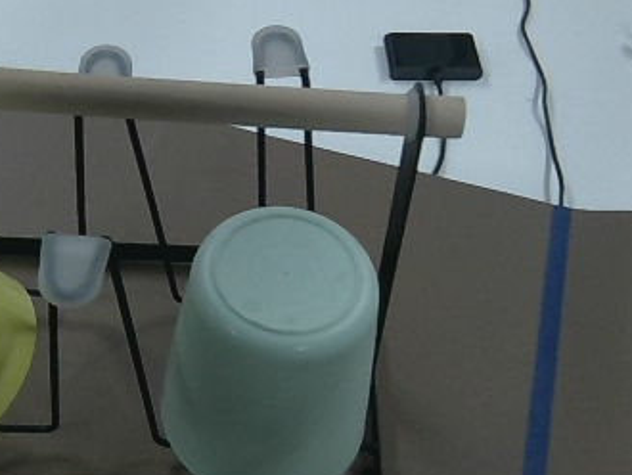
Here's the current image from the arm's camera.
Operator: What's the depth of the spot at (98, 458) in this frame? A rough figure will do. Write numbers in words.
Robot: Thirty-eight centimetres
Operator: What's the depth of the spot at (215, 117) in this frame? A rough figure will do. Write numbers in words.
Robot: Twenty-eight centimetres
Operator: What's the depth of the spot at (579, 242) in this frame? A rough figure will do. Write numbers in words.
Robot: Forty-eight centimetres
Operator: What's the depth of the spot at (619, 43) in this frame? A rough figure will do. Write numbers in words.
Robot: Seventy-seven centimetres
